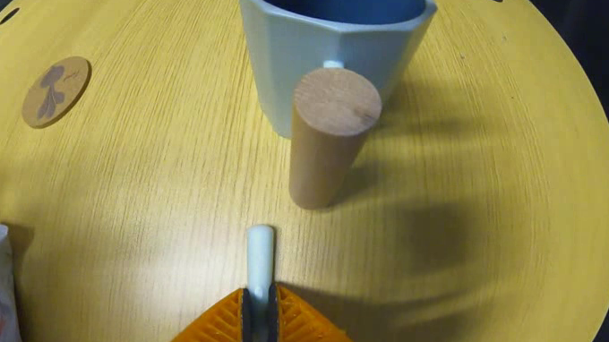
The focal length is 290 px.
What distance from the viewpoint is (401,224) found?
0.522ft

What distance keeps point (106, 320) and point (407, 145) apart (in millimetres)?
232

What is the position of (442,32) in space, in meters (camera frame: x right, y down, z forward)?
(0.136, -0.144, 0.218)

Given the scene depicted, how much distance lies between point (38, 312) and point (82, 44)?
0.937 ft

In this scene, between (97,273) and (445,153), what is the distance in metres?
0.243

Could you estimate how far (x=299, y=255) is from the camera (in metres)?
0.150

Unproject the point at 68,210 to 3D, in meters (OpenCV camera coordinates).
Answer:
(-0.160, 0.031, 0.147)

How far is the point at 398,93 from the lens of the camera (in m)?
0.189

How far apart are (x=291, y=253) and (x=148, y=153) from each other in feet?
0.373

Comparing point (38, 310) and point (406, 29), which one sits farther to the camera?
point (38, 310)

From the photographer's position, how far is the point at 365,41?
3.27 inches

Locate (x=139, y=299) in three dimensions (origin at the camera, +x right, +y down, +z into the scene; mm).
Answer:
(-95, 88, 134)

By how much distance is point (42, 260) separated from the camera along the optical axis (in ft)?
0.435

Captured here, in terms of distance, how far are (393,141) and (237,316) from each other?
0.467 feet

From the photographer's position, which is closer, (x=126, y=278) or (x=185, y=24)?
(x=126, y=278)

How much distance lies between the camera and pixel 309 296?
14.3 centimetres

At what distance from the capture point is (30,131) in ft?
0.540

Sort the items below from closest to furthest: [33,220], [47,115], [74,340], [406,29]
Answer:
[406,29] → [74,340] → [33,220] → [47,115]

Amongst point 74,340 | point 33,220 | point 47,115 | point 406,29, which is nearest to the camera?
point 406,29

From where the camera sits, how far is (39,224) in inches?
5.55

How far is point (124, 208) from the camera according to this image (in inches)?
5.98

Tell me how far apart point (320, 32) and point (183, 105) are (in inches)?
5.10
